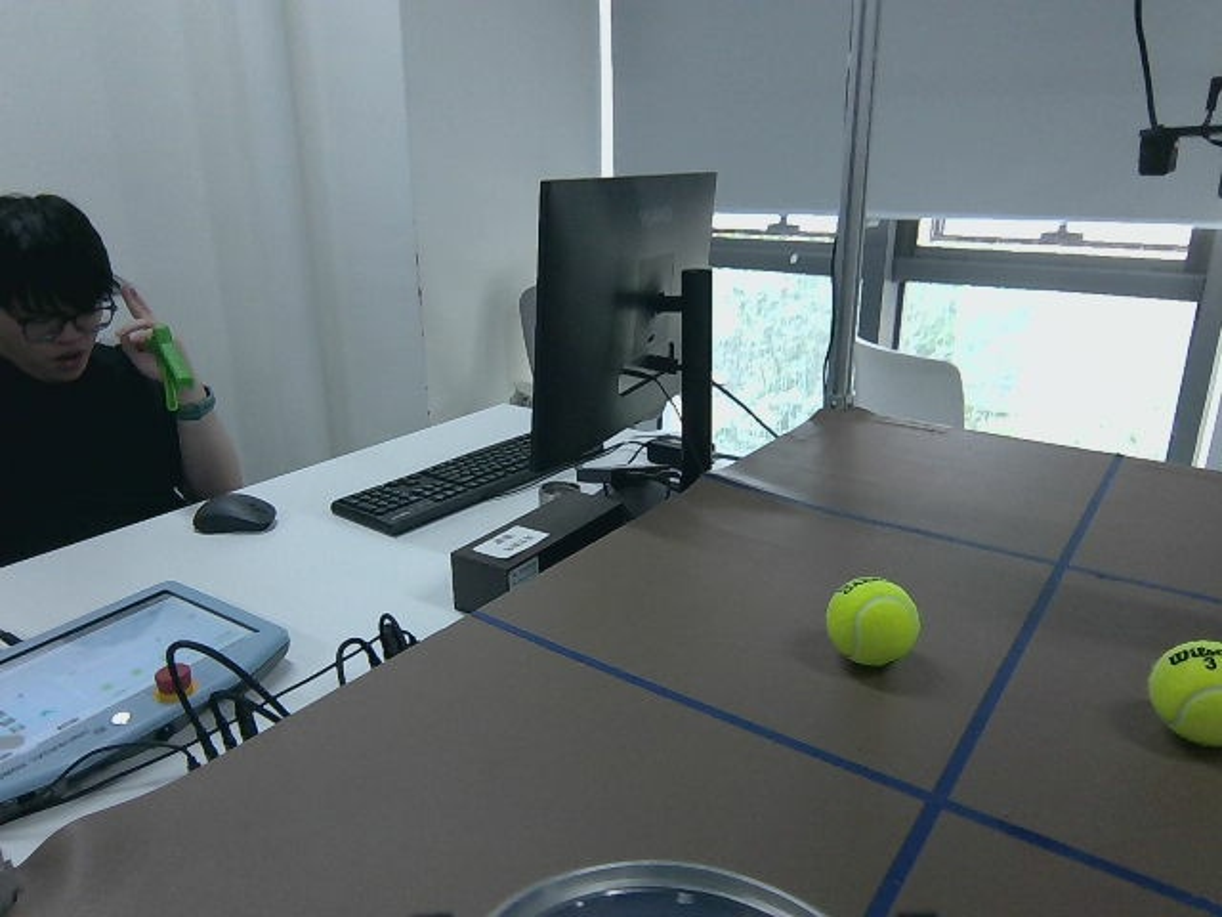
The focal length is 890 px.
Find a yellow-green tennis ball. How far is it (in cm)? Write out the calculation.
Pixel: (871, 612)
Edges: (827, 621), (919, 621)
Span in the image = 919 − 827 = 92 px
True span ≈ 6.6 cm
Depth = focal length × true span ÷ span in the image = 890 × 6.6 ÷ 92 = 63.8 cm
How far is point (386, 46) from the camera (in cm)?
210.0
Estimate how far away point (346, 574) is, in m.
1.059
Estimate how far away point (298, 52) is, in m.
2.225
